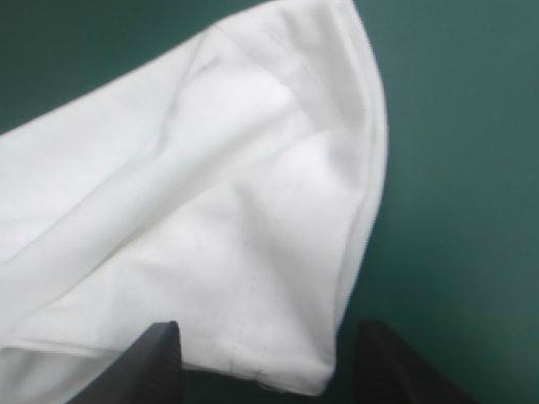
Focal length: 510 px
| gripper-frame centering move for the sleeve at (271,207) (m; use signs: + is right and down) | [0.002, -0.032] |
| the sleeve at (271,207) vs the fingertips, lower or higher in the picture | higher |
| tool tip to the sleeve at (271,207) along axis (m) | 0.018 |
